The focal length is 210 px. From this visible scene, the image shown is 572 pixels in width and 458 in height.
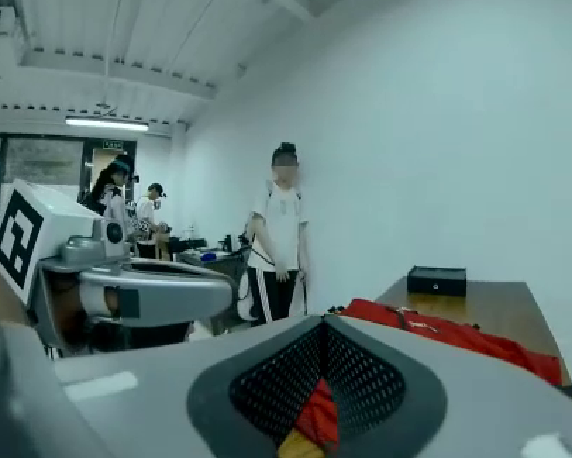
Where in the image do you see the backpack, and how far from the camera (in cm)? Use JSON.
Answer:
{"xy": [468, 340], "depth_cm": 29.6}

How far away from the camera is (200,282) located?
0.142m

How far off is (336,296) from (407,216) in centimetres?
67.9

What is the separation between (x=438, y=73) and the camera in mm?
718

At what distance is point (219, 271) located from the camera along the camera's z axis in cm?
182.6

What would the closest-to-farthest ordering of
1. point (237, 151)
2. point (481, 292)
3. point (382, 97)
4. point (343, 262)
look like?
point (481, 292) < point (382, 97) < point (343, 262) < point (237, 151)

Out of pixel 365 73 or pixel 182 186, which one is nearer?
pixel 365 73

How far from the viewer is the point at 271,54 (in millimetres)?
1646

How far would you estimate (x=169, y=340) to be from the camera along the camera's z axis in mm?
157

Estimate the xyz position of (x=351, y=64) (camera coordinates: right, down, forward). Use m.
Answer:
(0.370, -1.028, 1.067)

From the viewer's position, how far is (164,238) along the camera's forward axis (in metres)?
2.717

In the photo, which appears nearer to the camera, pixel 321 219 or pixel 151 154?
pixel 321 219

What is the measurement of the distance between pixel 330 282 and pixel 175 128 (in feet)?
12.205

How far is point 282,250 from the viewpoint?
129.0 cm

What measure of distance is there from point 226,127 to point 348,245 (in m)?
1.943

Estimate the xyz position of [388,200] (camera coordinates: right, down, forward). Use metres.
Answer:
(0.523, -0.144, 1.007)

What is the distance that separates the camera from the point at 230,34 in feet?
5.240

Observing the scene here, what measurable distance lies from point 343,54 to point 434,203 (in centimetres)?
111.6
